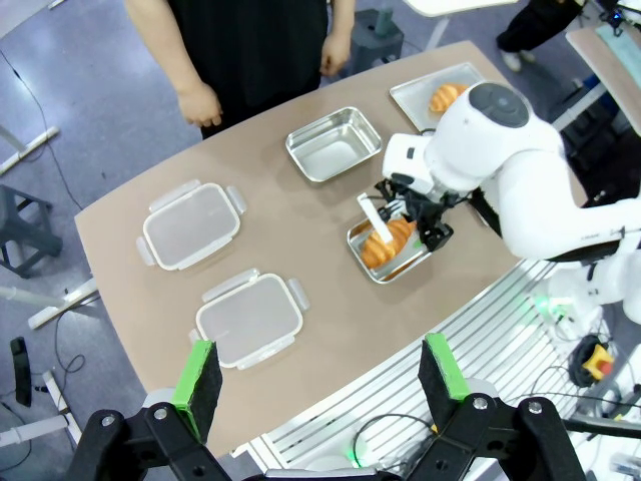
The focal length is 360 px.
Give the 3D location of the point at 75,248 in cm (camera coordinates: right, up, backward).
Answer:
(-123.0, -1.0, -154.3)

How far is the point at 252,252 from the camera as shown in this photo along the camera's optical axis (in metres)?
0.71

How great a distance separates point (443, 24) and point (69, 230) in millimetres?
1999

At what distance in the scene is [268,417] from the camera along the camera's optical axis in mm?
633

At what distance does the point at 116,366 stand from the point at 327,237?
4.337 feet

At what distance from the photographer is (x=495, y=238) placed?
771mm

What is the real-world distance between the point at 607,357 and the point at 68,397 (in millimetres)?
2181

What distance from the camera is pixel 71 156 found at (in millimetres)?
1638

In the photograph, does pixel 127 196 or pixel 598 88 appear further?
pixel 598 88

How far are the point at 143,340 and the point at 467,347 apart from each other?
74.9cm

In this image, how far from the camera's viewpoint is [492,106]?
327mm

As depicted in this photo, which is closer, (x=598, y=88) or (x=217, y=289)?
(x=217, y=289)

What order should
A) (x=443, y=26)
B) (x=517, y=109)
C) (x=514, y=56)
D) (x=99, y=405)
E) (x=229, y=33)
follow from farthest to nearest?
1. (x=514, y=56)
2. (x=99, y=405)
3. (x=443, y=26)
4. (x=229, y=33)
5. (x=517, y=109)

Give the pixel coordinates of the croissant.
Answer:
(387, 242)

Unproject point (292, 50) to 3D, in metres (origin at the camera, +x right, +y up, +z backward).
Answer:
(-0.061, 0.433, -0.727)

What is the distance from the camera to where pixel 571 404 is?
82.7 cm

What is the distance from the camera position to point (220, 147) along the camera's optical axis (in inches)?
29.91

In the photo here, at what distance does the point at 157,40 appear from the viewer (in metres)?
0.58
